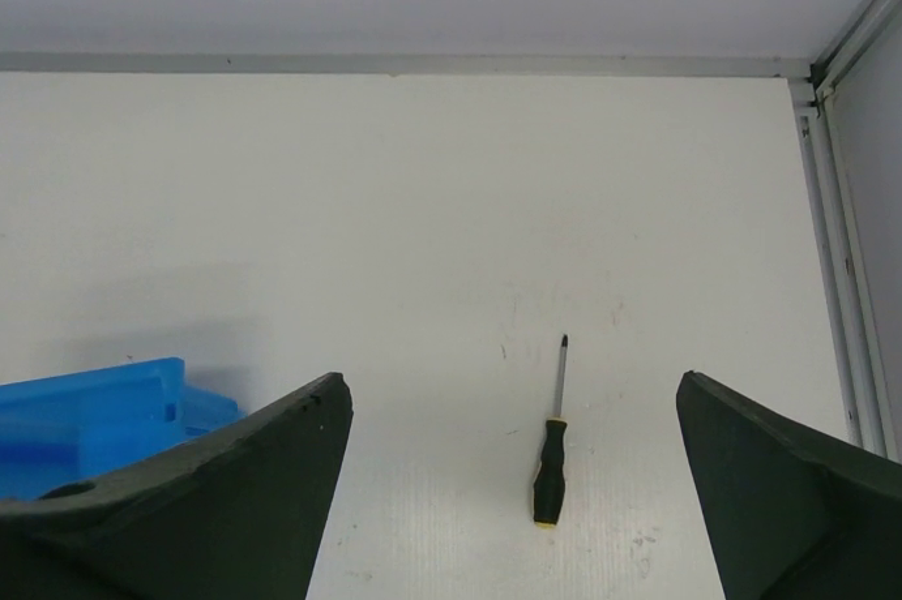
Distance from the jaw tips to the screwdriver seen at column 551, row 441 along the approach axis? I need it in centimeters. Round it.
About 13 centimeters, forward only.
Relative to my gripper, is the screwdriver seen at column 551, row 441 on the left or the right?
Hmm, right.
